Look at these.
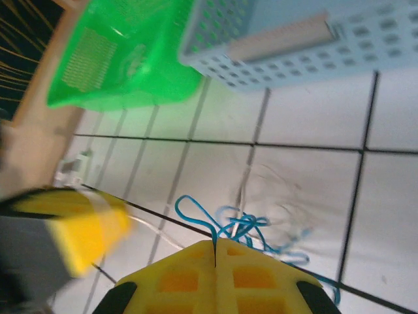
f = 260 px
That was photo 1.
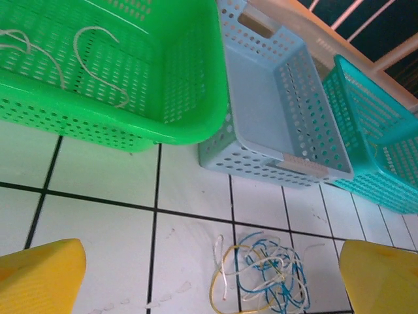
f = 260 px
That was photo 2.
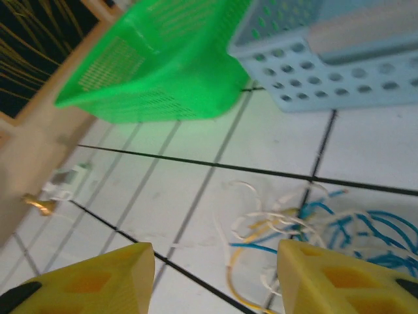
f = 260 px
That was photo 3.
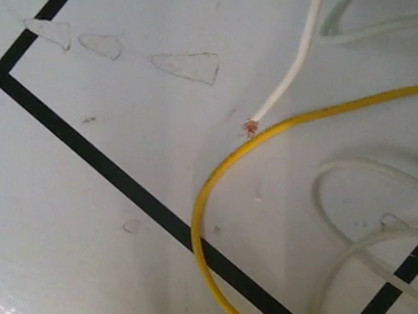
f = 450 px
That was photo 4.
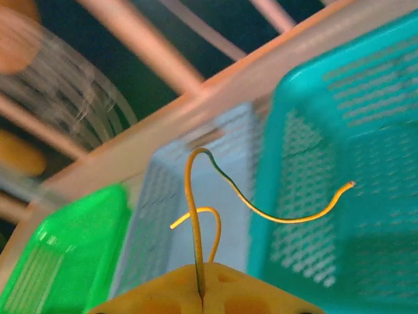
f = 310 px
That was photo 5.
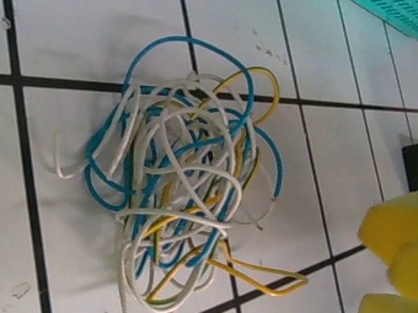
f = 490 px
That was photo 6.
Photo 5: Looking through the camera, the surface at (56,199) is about 0.861 metres away.
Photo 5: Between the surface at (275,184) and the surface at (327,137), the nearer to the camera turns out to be the surface at (275,184).
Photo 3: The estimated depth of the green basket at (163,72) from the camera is 0.212 metres.
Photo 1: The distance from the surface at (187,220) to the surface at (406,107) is 0.221 metres.
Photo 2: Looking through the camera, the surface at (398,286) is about 0.067 metres away.
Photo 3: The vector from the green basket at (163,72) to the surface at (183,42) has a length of 0.308 metres.
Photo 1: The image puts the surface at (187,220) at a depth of 0.285 metres.
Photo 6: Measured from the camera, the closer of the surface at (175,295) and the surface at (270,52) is the surface at (175,295).
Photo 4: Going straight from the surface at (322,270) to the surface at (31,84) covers 0.078 metres.
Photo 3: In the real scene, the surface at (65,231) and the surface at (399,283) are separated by 0.399 metres, point to point.
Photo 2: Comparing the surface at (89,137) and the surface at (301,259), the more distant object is the surface at (301,259).
